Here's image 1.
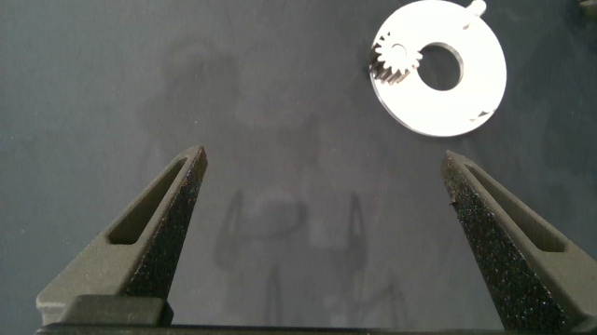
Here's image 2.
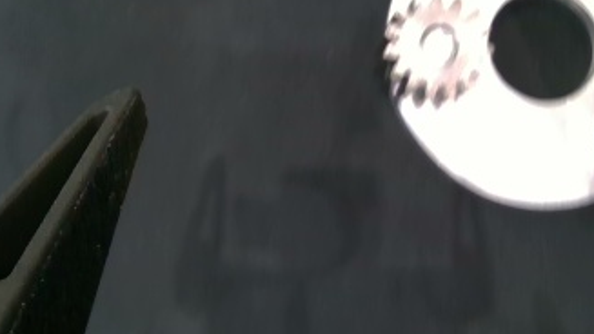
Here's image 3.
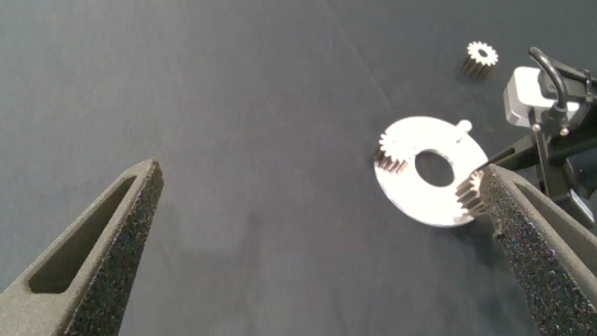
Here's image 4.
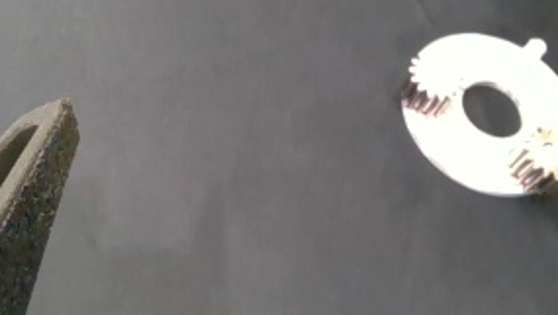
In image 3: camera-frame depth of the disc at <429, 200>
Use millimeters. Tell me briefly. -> Somewhere near 449 mm.
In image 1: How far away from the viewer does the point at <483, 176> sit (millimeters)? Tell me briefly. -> 106 mm or so.
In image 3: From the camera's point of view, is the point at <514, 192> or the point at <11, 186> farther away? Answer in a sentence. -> The point at <11, 186> sits farther back.
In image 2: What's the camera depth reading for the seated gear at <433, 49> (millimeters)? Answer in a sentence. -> Its depth is about 227 mm.
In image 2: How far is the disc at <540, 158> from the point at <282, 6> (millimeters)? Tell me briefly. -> About 132 mm, straight-line.
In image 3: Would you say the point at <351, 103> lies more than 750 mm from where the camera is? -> Nope.
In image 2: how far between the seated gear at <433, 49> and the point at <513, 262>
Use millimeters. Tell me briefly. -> About 101 mm apart.
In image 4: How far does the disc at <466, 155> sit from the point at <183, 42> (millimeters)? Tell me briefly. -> Straight line: 224 mm.
